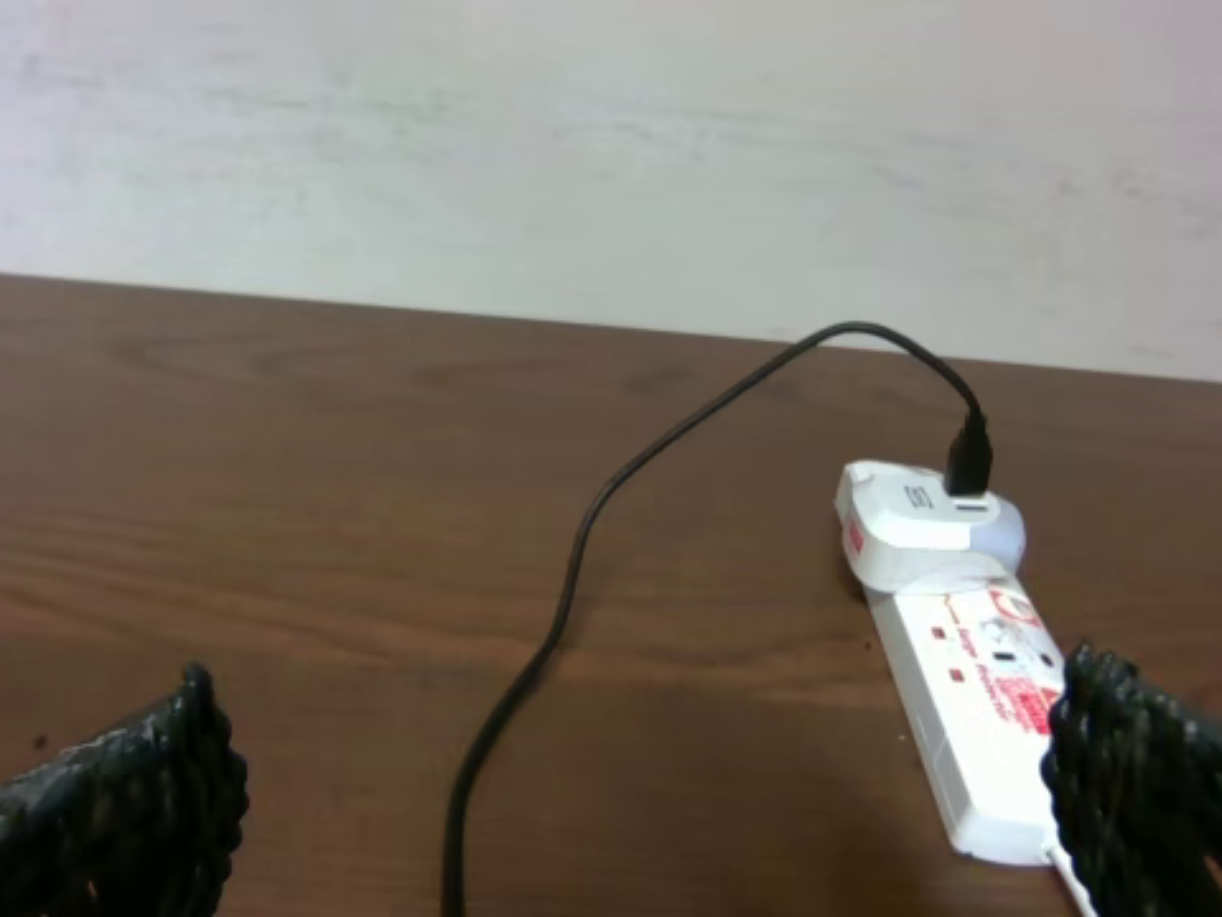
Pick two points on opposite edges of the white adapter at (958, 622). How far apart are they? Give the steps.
Real size ≈ 15.2 cm
Edges: (913, 470), (1031, 865)
Apparent size = sqrt((1031 - 913)^2 + (865 - 470)^2) = 412 px
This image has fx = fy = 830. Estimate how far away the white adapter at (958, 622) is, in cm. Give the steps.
Depth = focal length * real size / apparent size = 830 * 15.2 / 412 = 30.6 cm
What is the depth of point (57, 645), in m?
0.312
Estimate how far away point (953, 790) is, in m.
0.267
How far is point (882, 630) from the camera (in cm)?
34.4
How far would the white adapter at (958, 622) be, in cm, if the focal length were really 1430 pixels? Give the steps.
Depth = focal length * real size / apparent size = 1430 * 15.2 / 412 = 52.8 cm
